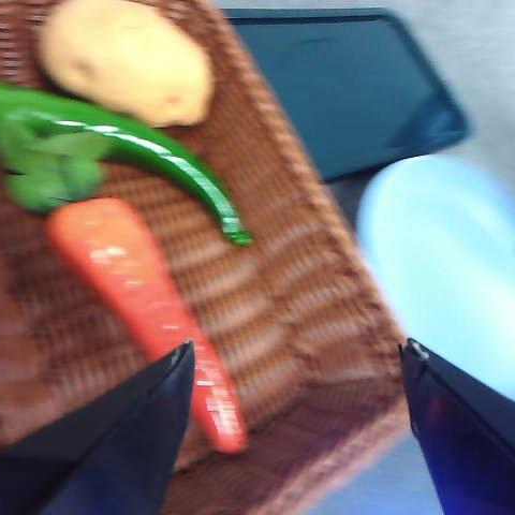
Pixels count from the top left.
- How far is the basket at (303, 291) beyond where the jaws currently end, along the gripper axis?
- The basket at (303, 291): 14.7 centimeters.
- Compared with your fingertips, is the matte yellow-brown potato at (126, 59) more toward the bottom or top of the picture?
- The matte yellow-brown potato at (126, 59) is nearer the top of the picture than the fingertips.
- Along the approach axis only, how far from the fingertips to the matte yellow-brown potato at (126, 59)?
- Still 16.5 centimeters.
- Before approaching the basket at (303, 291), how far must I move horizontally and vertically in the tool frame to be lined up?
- The gripper should go 0.2 centimeters right and 4.7 centimeters down.
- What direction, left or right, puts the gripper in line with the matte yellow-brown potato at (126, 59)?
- From what I can see, left.
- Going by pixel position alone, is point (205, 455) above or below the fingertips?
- In the picture, point (205, 455) is below the fingertips.
